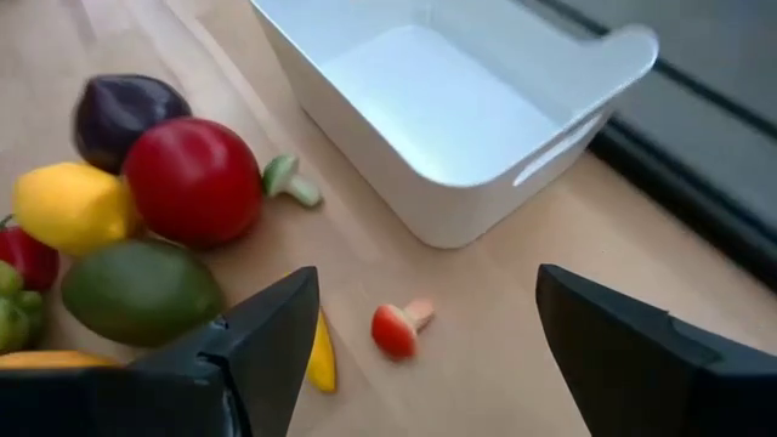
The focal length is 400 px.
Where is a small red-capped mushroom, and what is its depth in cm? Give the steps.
Location: (397, 323)
Edge pixels: (402, 310), (402, 358)
Apparent size = 358 - 310 = 48 px
Real size ≈ 2.3 cm
Depth = focal length × real size / apparent size = 400 × 2.3 / 48 = 19.2 cm
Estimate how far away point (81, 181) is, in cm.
21.5
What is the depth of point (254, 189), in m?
0.217
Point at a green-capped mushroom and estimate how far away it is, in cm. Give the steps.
Location: (282, 180)
Edge pixels: (272, 160), (300, 202)
Apparent size = √((300 - 272)² + (202 - 160)²) = 50 px
Real size ≈ 2.9 cm
Depth = focal length × real size / apparent size = 400 × 2.9 / 50 = 23.2 cm
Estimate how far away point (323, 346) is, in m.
0.196
